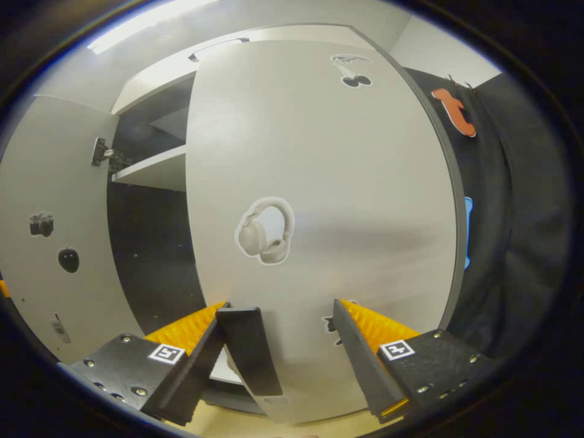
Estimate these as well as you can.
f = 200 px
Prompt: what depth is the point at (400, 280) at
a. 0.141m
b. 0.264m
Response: a

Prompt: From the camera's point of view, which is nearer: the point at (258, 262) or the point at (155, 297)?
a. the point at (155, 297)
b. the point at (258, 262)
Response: b

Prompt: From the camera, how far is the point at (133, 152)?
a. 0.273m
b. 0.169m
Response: a

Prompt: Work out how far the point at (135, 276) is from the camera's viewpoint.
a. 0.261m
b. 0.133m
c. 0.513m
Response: a

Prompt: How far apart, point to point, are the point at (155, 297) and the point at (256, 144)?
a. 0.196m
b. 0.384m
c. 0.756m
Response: b

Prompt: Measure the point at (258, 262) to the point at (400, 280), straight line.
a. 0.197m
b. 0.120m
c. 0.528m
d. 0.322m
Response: b

